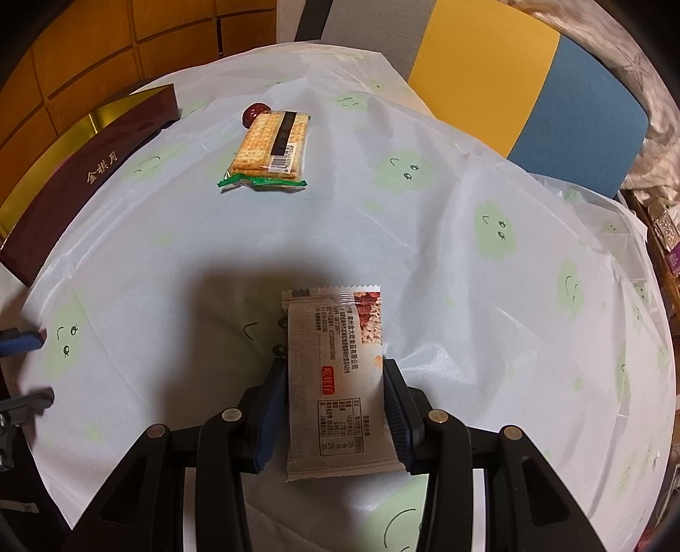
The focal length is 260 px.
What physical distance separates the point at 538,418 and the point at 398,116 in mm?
313

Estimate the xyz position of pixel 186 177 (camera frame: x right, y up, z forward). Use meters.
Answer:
(-0.119, 0.099, 0.173)

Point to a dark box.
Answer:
[85, 169]

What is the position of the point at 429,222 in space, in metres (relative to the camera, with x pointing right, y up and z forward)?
(0.068, 0.054, 0.170)

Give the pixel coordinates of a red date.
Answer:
[255, 112]

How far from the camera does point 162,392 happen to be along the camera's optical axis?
10.6 cm

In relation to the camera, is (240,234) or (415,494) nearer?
(415,494)

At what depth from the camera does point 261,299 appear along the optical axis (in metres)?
0.14

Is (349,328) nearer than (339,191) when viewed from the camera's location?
Yes

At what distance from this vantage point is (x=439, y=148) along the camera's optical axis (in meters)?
0.22

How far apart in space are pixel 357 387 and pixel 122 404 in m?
0.12

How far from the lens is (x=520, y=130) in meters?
0.47

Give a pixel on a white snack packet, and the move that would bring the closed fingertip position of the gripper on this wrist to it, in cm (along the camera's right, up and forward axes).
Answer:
[335, 382], offset (0.0, 0.2, -2.5)

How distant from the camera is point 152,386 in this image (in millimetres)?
106

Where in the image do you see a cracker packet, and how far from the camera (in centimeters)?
(270,149), 16.8 centimeters

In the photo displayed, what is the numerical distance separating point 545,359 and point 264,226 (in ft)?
0.69

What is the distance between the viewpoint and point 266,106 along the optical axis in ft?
0.71

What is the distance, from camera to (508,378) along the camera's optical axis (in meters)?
0.12

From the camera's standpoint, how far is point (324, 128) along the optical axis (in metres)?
0.21

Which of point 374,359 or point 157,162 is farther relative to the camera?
point 157,162

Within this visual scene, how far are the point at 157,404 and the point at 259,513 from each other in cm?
7.2
